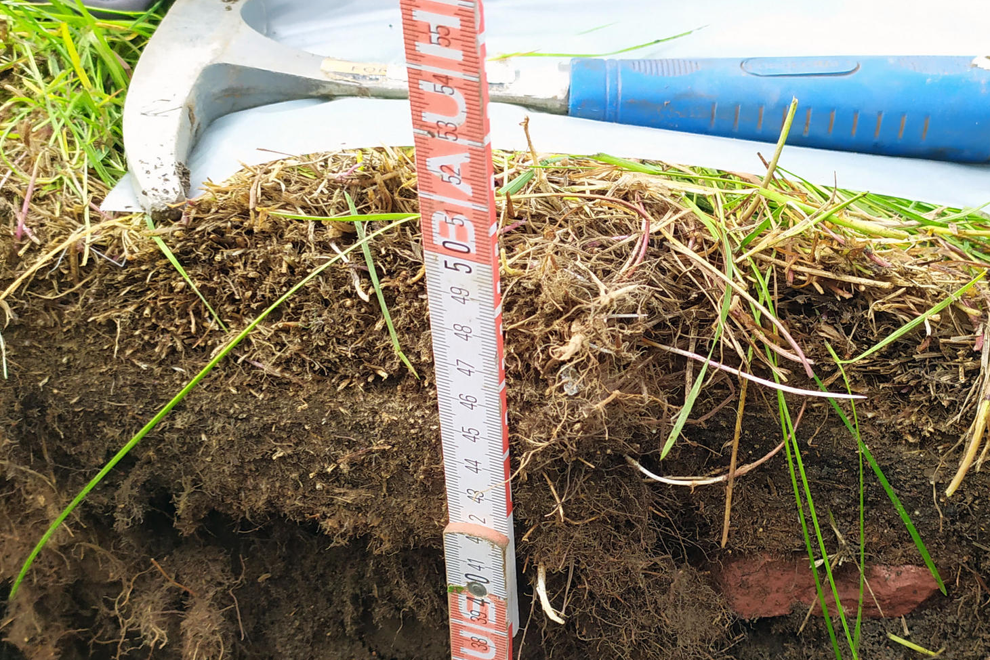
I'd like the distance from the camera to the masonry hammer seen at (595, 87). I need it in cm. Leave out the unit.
43.6
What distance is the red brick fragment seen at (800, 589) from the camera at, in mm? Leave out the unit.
415
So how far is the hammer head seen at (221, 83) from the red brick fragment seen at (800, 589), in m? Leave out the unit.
0.275
